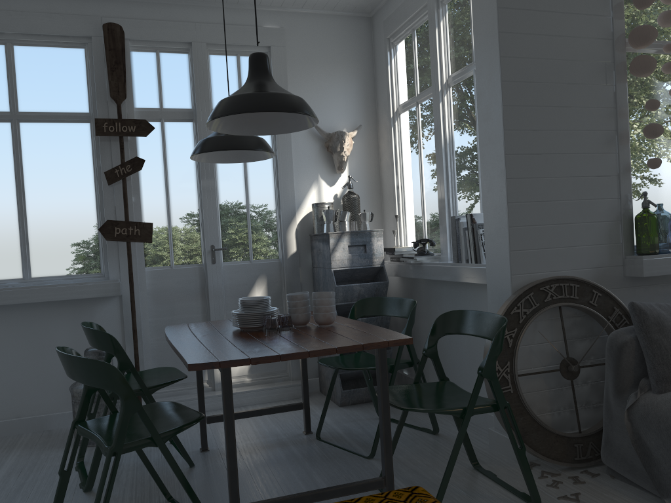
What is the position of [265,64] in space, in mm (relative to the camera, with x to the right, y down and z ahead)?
(-398, -1127, 3314)

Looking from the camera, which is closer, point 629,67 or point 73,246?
point 629,67

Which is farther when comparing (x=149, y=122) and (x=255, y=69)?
(x=149, y=122)

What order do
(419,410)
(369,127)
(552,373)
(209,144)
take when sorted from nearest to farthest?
(419,410) → (552,373) → (209,144) → (369,127)

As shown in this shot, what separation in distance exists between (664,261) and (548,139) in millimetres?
1097

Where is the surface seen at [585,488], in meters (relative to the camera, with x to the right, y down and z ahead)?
(1.37, 1.24, 3.18)

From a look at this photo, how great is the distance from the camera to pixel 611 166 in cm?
380

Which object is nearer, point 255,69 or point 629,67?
point 255,69

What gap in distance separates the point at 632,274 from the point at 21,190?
474 cm

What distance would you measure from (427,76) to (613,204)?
75.7 inches

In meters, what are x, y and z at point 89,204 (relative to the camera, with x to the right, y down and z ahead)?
(-2.14, -0.50, 5.04)

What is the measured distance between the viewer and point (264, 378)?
5.52 meters

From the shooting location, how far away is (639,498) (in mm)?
3031

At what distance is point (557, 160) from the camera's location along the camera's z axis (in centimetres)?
367

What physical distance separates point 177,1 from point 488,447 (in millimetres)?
4494

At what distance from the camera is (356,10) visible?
5665 mm

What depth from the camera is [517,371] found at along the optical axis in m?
3.42

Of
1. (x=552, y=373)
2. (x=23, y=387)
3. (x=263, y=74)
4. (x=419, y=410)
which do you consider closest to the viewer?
(x=419, y=410)

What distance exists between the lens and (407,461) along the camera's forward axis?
146 inches

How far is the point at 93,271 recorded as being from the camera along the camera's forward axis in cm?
506

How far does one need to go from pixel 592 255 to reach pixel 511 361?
3.09 feet

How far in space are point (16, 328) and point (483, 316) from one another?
3825 millimetres

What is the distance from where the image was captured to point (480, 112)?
12.4 feet
